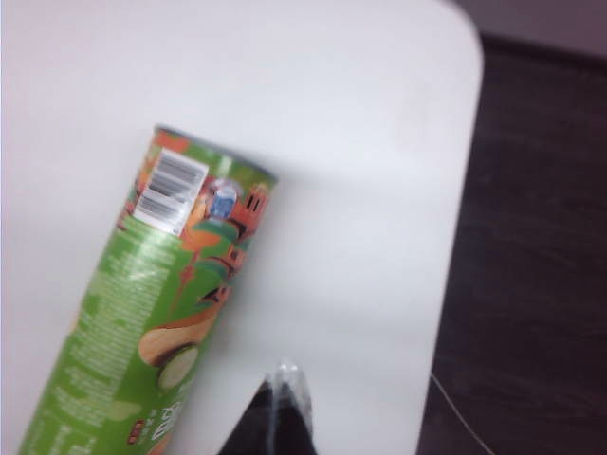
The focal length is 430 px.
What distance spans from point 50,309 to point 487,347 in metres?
0.921

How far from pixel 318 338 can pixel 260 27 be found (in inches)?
7.72

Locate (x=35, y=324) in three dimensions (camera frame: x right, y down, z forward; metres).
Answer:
(-0.167, 0.060, 0.265)

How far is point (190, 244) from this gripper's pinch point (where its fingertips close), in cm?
11.3

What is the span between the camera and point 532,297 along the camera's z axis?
962 mm

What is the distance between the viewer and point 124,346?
19.5cm

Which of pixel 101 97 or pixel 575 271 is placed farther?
pixel 575 271

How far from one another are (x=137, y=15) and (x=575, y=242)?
99.2 centimetres

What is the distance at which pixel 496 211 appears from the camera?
963mm

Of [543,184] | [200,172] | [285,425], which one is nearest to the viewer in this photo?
[285,425]

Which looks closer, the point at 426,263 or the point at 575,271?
the point at 426,263

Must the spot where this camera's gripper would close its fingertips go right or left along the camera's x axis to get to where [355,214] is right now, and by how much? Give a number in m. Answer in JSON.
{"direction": "right", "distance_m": 0.037}

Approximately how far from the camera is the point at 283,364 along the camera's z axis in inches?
10.27

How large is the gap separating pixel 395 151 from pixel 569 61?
0.913 metres

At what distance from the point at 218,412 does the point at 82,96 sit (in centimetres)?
21.2

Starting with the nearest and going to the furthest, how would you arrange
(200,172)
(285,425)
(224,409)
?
(285,425) → (200,172) → (224,409)

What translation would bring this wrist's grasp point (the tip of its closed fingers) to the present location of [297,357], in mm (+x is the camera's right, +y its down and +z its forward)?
(2, 43, 165)

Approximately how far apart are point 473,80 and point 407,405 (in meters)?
0.203

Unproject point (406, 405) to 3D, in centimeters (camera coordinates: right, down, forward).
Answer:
(5.8, 10.7, 26.0)

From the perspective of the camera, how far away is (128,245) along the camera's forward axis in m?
0.196

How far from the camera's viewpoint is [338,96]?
268mm

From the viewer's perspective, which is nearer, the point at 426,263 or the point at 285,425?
the point at 285,425

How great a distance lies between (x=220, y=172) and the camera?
0.644 ft

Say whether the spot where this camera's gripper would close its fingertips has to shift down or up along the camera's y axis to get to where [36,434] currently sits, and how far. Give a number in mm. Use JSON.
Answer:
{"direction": "down", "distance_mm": 59}

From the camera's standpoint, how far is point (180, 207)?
0.637 ft

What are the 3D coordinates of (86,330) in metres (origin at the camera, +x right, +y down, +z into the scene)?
(-0.102, 0.048, 0.198)

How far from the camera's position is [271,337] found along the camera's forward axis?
0.859 ft
